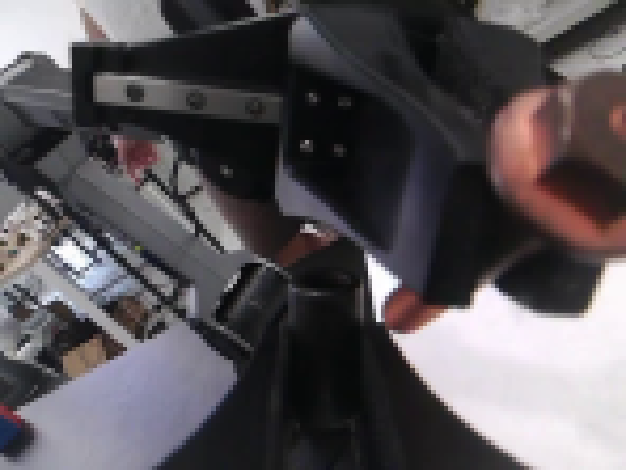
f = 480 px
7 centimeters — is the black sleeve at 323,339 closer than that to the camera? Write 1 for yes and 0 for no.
0
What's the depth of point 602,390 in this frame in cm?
roughly 37.7 centimeters
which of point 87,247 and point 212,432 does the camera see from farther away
point 87,247
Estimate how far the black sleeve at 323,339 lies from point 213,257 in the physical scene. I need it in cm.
roughly 38.0 centimeters
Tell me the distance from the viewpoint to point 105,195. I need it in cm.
roughly 43.2 centimeters
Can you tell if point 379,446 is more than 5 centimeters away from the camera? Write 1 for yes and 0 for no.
1
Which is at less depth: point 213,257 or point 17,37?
point 213,257
